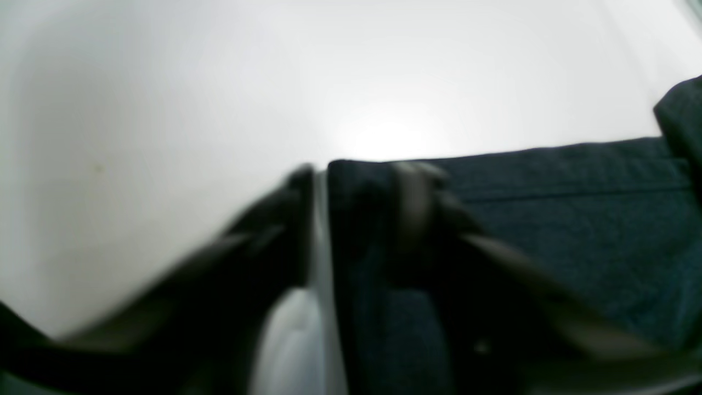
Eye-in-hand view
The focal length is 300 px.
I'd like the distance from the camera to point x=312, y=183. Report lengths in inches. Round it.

I'd say 5 inches.

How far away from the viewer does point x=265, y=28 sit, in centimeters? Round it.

Point x=265, y=28 sits about 13 centimeters away.

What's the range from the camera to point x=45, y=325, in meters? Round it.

Approximately 0.09 meters.

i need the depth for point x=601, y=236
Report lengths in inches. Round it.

I'd say 6 inches.

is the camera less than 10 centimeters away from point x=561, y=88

nope

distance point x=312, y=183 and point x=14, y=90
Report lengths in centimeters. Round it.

Just about 11 centimeters.

